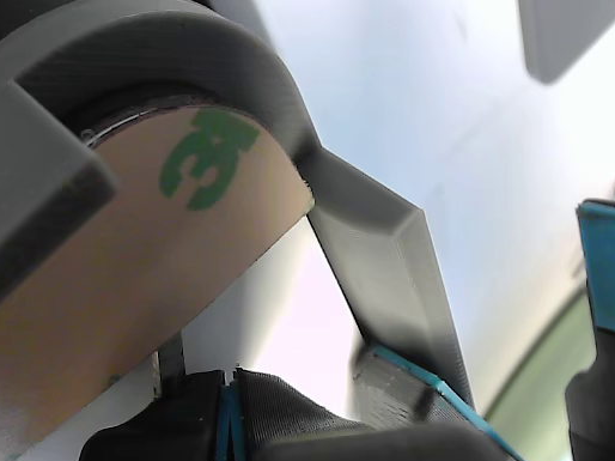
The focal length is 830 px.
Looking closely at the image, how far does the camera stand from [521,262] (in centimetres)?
41.7

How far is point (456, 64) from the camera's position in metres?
0.295

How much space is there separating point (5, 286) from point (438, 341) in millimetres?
85

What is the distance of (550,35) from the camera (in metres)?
0.329

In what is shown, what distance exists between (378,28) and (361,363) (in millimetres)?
140

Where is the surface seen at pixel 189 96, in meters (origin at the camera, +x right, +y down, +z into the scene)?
(-0.014, -0.016, 0.099)

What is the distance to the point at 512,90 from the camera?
0.330 m

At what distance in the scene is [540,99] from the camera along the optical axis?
34.9 cm

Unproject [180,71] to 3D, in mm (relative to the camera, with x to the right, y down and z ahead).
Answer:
(-16, -20, 102)

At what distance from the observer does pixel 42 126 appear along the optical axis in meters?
0.078

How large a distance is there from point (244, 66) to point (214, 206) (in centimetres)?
1.9

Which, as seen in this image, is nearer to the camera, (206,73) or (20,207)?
(20,207)

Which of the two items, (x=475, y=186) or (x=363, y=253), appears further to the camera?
(x=475, y=186)

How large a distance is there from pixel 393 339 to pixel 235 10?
11.2 cm

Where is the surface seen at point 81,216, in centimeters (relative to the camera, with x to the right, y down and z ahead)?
(-2.1, -0.1, 7.5)

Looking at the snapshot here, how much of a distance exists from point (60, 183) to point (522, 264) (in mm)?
372

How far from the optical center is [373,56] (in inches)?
10.34

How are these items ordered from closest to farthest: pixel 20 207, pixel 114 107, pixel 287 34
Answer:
pixel 20 207
pixel 114 107
pixel 287 34

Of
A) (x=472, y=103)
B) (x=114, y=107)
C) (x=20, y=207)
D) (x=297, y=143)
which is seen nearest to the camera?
(x=20, y=207)

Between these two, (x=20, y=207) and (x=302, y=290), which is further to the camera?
(x=302, y=290)

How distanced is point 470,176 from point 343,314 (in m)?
0.209

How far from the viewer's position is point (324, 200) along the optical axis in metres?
0.121

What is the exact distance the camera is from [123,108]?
0.094 metres
